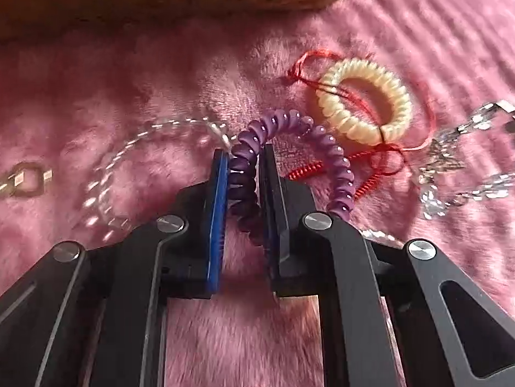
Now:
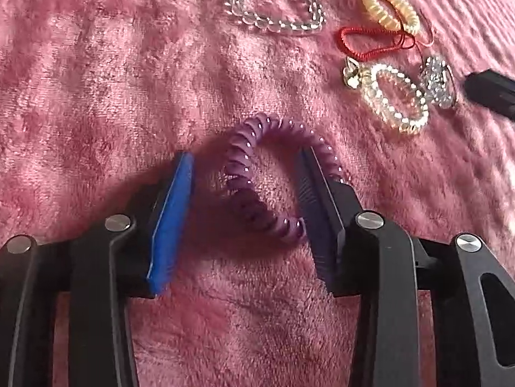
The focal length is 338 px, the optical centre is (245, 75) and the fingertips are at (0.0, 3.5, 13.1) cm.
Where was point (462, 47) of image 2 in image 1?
[473, 106]
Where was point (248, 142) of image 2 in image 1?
out of view
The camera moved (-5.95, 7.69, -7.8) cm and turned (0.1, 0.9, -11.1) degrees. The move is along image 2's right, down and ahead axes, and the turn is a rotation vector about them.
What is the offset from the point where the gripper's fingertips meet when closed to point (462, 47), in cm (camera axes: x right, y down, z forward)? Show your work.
Match in image 1: (473, 106)
Lens distortion: too large to triangulate
Estimated depth ≈ 26.8 cm
Right of the camera ≈ 20.2 cm
Down from the camera ≈ -2.6 cm
From the fingertips = (right, down, depth) − fingertips = (20.2, -2.6, 26.8) − (0.0, 3.5, 13.1) = (20.2, -6.1, 13.7) cm
If I closed now, would that point be between the fingertips? no
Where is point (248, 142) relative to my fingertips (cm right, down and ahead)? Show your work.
Match in image 1: out of view, so can't triangulate
Estimated depth ≈ 13.3 cm
Right of the camera = (x − centre x) × depth ÷ focal length = (248 − 245) × 13.3 ÷ 338 = 0.1 cm
Down from the camera = (y − centre y) × depth ÷ focal length = (142 − 75) × 13.3 ÷ 338 = 2.6 cm
From the fingertips = (right, down, depth) − fingertips = (0.1, 2.6, 13.3) − (0.0, 3.5, 13.1) = (0.1, -0.9, 0.2) cm
If I closed now, would that point be between the fingertips? yes
